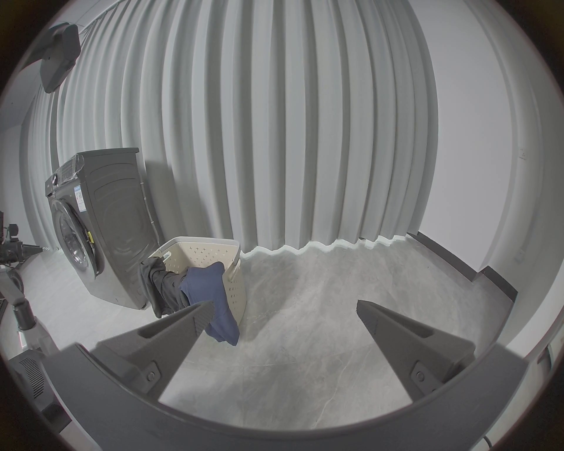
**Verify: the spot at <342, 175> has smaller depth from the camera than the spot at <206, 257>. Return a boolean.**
False

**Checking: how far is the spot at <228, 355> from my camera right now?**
47.6 centimetres.

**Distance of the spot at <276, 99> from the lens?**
73.7 centimetres.

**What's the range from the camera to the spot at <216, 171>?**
87.8 centimetres.

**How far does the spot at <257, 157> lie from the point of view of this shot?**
90.0 centimetres.

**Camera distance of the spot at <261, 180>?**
95.0 centimetres.

